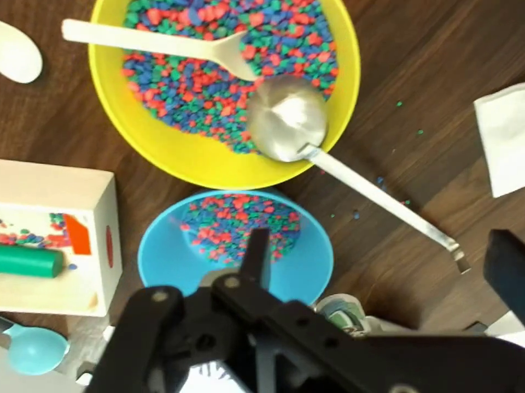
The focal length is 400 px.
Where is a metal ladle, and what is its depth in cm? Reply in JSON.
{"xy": [288, 118], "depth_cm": 28.8}
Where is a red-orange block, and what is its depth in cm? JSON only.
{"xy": [77, 234], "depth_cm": 37.1}
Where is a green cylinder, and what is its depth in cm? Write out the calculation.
Position in the image: (22, 260)
Edge pixels: (21, 275), (24, 246)
Apparent span = √((24 - 21)² + (275 - 246)²) = 29 px
Real span ≈ 2.9 cm
Depth = focal length × real span / apparent span = 400 × 2.9 / 29 = 40.0 cm
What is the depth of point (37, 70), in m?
0.31
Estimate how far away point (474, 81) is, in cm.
35.2
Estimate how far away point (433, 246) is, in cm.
46.4
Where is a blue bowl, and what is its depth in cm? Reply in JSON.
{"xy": [304, 278], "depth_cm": 41.2}
